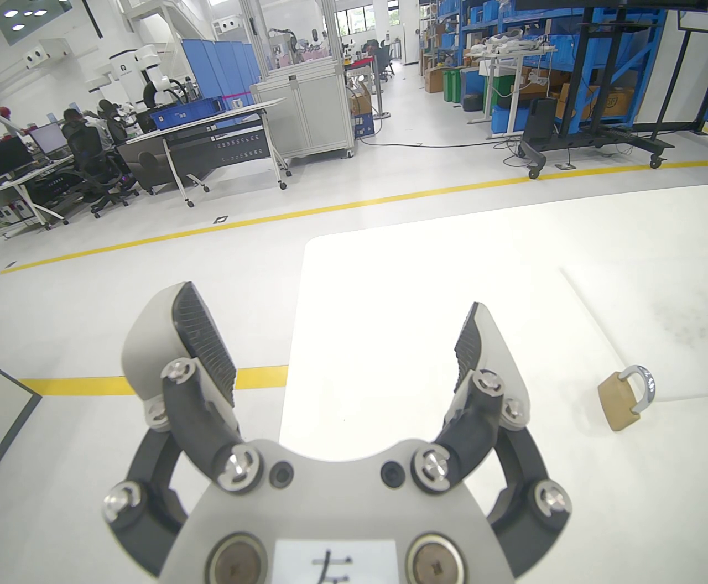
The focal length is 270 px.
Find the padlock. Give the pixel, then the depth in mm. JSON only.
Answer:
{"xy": [625, 402], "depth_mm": 213}

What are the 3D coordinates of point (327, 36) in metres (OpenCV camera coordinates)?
(-0.167, -2.511, 2.456)

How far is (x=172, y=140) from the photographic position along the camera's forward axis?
264.0 cm

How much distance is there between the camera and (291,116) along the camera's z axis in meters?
2.79

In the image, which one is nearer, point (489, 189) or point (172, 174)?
point (489, 189)

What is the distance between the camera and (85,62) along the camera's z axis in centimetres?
437.8

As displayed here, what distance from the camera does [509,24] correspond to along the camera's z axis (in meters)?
2.86

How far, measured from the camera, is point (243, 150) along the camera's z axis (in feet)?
8.73

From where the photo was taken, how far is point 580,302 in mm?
322

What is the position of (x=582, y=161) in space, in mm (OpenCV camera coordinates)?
(1935, -1059, 2009)

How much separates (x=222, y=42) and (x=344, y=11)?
2.64m

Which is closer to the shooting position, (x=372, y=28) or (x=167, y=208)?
(x=167, y=208)

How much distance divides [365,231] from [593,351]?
0.38m

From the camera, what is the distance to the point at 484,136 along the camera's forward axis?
274.8 cm

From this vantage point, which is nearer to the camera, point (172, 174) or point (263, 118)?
point (263, 118)

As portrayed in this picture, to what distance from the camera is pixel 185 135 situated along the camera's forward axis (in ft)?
8.62

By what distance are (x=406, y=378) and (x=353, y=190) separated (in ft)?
7.48

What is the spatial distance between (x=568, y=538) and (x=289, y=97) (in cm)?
340.3
